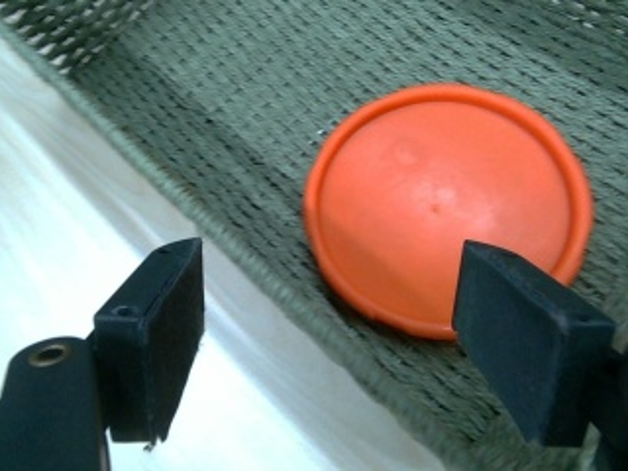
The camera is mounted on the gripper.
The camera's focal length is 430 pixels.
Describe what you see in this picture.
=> A round orange-red object with a raised rim lies in a grey-green woven container on a pale surface, with two dark gripper fingers in the foreground.
How far apart are the disc @ x=446, y=201 and the spot at pixel x=456, y=28 in real space, point to point?
=> Approx. 0.133 metres
Give the depth of the spot at pixel x=456, y=28 relative to the camera.
=> Approx. 0.293 metres
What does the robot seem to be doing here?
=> The gripper seems to be reaching over the edge of a woven container to pick something up or put it down.
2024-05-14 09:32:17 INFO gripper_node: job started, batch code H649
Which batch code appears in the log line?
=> The batch code in the log line is H649.
